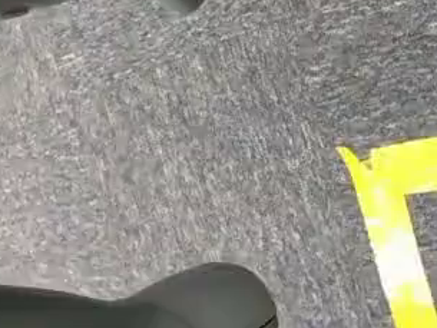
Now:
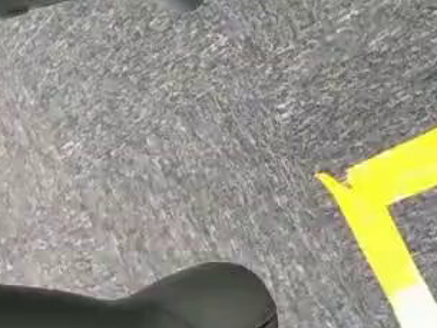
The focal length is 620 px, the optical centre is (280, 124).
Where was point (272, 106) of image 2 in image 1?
[304, 67]
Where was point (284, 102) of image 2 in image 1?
[318, 65]
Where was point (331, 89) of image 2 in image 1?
[374, 63]
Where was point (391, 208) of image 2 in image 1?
[410, 198]
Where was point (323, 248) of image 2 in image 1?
[326, 221]
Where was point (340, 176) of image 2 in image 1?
[362, 155]
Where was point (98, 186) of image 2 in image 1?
[93, 107]
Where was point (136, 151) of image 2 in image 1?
[144, 79]
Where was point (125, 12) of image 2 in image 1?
out of view
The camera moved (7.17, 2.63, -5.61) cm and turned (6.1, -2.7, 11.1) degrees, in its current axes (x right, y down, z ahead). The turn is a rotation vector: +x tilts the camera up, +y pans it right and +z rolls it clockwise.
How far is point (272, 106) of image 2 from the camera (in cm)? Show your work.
Same point in image 1: (304, 67)
Lens distortion: small
Corrected for the turn = (304, 67) rotated by (-6.1, 2.7, -11.1) degrees = (328, 126)
Disparity in x = 328 − 272 = 56 px
Pixels from centre = 328 − 280 = 48 px
Depth = (focal length × move right − pixels from centre × move ahead) / disparity = (620 × 7.17 − 48 × (-5.61)) / 56 = (4445.4 − (-269.28)) / 56 = 4714.68 / 56 = 84.2 cm
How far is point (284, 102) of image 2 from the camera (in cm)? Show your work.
Same point in image 1: (318, 65)
Lens distortion: small
Corrected for the turn = (318, 65) rotated by (-6.1, 2.7, -11.1) degrees = (341, 122)
Disparity in x = 341 − 284 = 57 px
Pixels from centre = 341 − 280 = 61 px
Depth = (focal length × move right − pixels from centre × move ahead) / disparity = (620 × 7.17 − 61 × (-5.61)) / 57 = (4445.4 − (-342.21)) / 57 = 4787.61 / 57 = 84.0 cm
